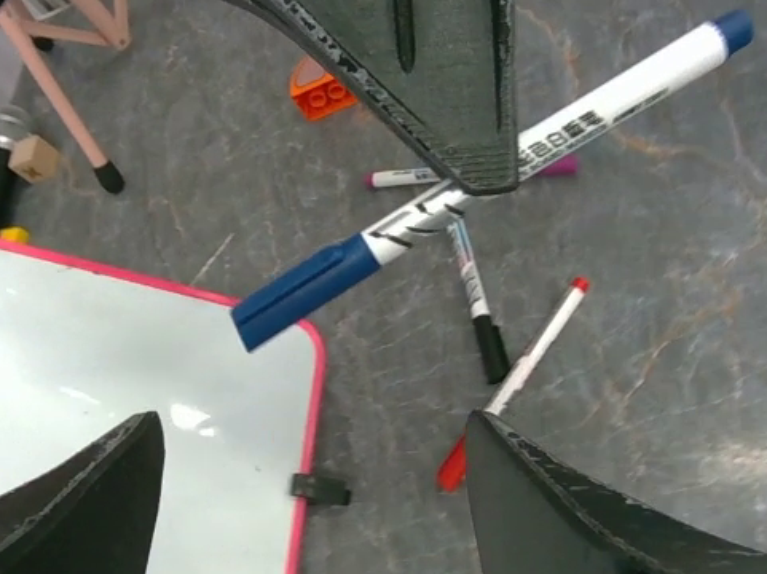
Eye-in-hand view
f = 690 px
Distance from the fingertips to the marker @ (334, 270): 43 mm.
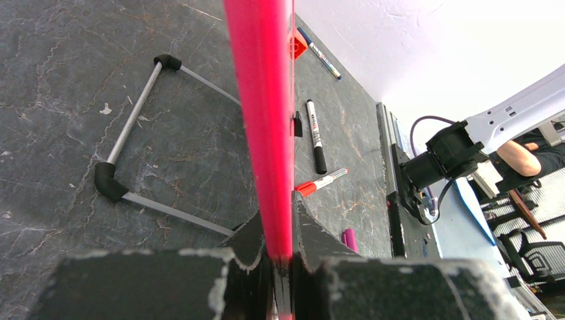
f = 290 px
Distance from the fingertips to the marker @ (318, 151): 238 mm.
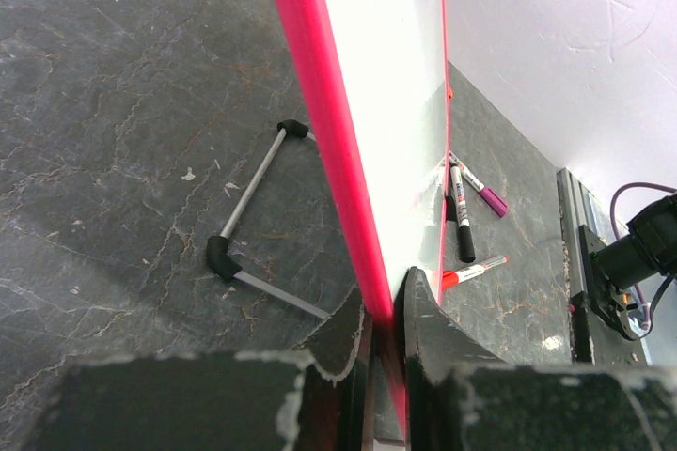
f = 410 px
Distance from the fingertips to the marker @ (487, 194): 354 mm.
